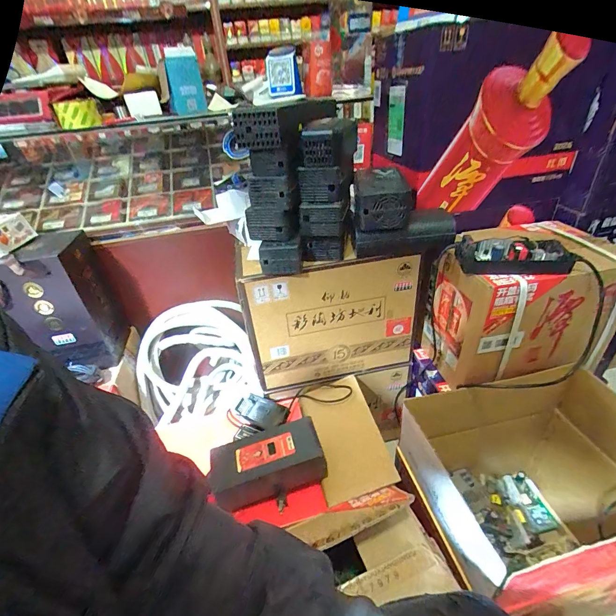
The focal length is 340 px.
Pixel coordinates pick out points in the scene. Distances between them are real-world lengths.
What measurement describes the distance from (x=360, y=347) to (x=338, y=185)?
15.00 inches

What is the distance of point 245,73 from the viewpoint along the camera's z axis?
158.0 centimetres

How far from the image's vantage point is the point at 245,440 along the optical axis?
0.673 m

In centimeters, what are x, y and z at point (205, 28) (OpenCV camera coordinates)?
(-47.9, -130.3, 156.9)

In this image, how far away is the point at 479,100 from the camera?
2.209 feet

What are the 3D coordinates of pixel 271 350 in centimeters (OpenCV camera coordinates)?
(-8.2, 9.6, 75.1)

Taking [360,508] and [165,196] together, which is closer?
[360,508]

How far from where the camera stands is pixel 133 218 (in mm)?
969

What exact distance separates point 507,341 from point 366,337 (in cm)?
28.2

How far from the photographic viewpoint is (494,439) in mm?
758

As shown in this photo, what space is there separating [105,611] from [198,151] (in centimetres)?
119.0

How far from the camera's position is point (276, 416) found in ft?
2.510

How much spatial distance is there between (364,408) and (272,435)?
0.212 m

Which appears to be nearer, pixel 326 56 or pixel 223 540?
pixel 223 540

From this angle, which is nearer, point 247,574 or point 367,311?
point 247,574

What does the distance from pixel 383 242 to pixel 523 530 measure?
69.1cm

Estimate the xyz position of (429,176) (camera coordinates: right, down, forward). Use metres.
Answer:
(0.239, -0.259, 0.665)

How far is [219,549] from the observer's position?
0.895 feet

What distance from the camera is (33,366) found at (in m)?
0.193

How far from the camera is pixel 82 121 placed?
768 mm

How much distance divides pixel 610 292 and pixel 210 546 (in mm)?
744

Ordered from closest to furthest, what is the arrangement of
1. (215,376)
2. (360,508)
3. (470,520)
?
(470,520) → (360,508) → (215,376)

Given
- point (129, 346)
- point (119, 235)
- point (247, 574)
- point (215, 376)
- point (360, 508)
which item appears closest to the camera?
point (247, 574)
